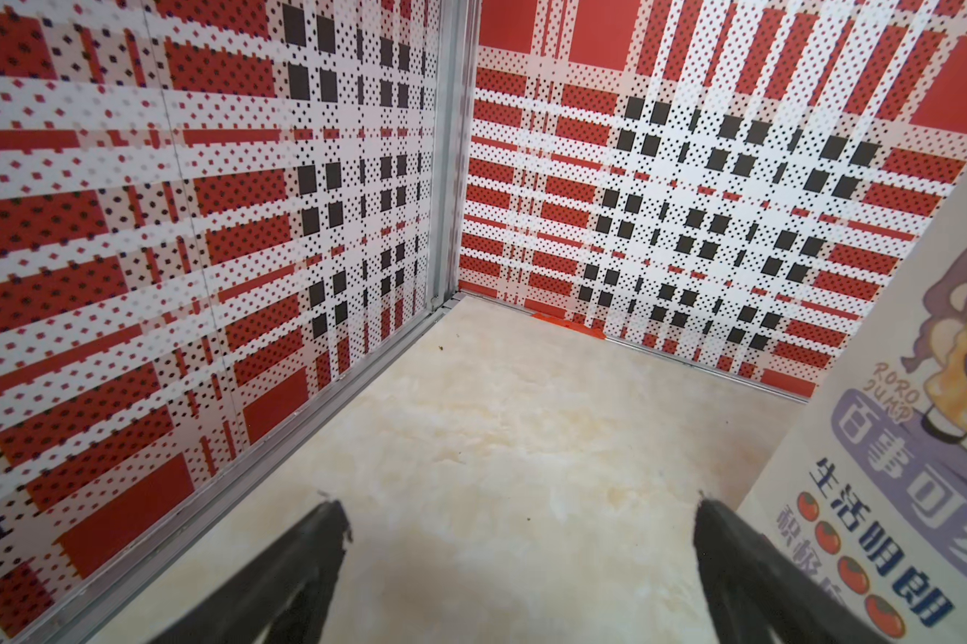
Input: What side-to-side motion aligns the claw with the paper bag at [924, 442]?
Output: 0.175 meters to the right.
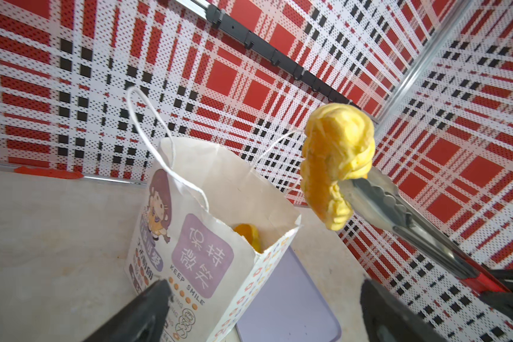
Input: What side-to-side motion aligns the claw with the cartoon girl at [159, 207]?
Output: 0.137 meters to the left.
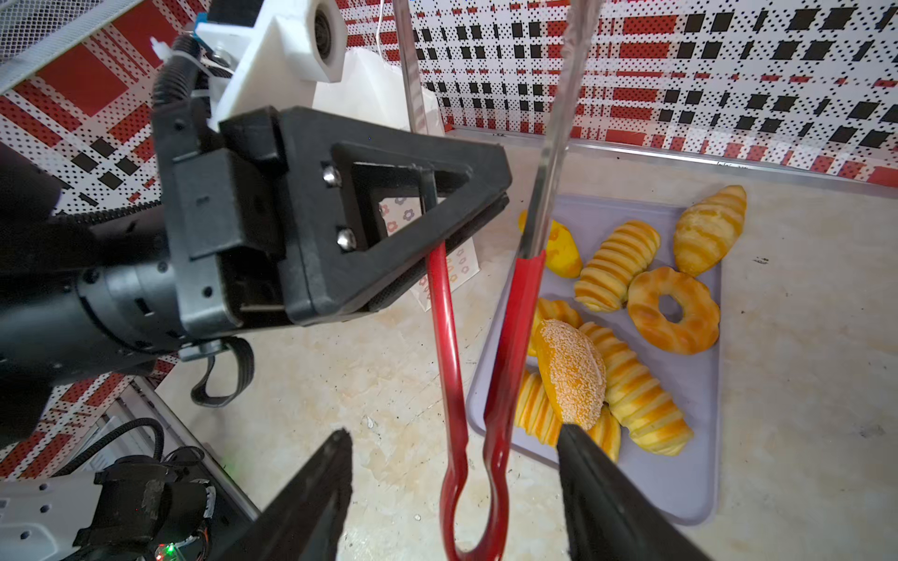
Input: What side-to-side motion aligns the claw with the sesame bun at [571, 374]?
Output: 0.118 meters to the right.
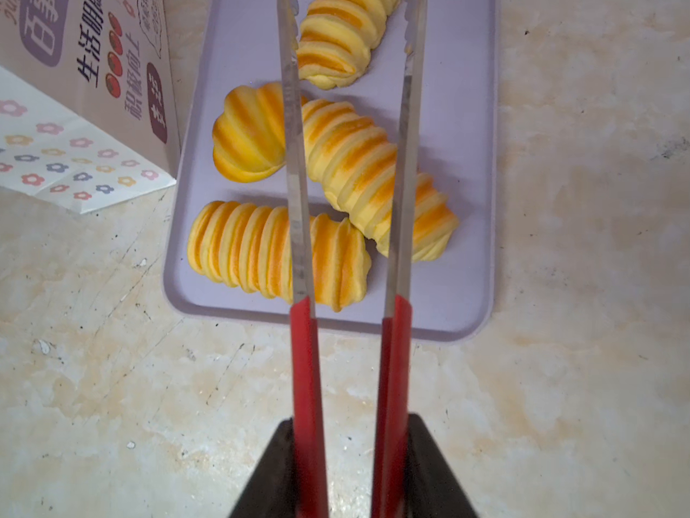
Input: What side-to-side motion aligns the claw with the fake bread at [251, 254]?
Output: 0.068 meters to the left.
